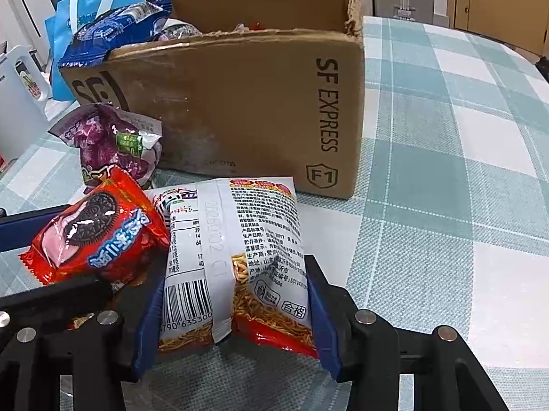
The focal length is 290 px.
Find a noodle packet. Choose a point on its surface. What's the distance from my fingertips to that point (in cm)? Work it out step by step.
Where the fingertips would meet: at (237, 269), depth ≈ 12.9 cm
Noodle packet: at (236, 267), depth ≈ 10.0 cm
Ahead = object depth − fingertip depth = 10.0 − 12.9 = -2.9 cm
Right of the fingertips ≈ -0.1 cm
Down from the fingertips ≈ -0.9 cm
Distance = √(ahead² + right² + down²) = √((-2.9)² + (-0.1)² + (-0.9)²) = 3.0 cm
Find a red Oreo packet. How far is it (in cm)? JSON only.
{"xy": [108, 234], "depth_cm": 10.4}
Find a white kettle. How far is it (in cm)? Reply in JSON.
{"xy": [3, 119], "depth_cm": 45.5}
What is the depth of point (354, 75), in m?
0.10
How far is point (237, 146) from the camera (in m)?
0.17
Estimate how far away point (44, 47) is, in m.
2.88
